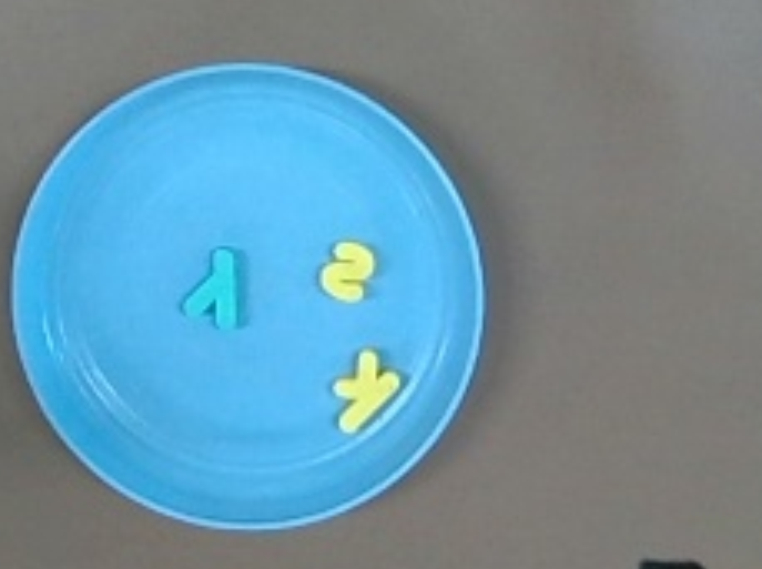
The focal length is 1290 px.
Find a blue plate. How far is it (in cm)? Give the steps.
Location: (188, 337)
Edges: (14, 296), (484, 296)
Apparent span = 484 - 14 = 470 px
Actual span ≈ 19.8 cm
Depth = focal length × actual span / apparent span = 1290 × 19.8 / 470 = 54.3 cm
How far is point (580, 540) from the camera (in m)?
0.562
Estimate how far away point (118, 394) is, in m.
0.561
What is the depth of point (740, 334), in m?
0.553
